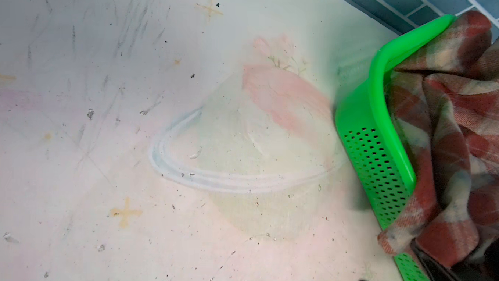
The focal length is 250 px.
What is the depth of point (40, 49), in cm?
20.1
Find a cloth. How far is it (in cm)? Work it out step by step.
Position in the image: (463, 99)
Endpoints: (460, 261), (473, 11)
Apparent size = √((473 - 460)² + (261 - 11)²) = 250 px
True size ≈ 27.5 cm
Depth = focal length × true size / apparent size = 250 × 27.5 / 250 = 27.5 cm
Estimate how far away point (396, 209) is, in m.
0.298
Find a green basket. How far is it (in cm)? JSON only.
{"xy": [374, 148], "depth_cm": 28.5}
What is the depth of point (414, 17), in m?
0.446
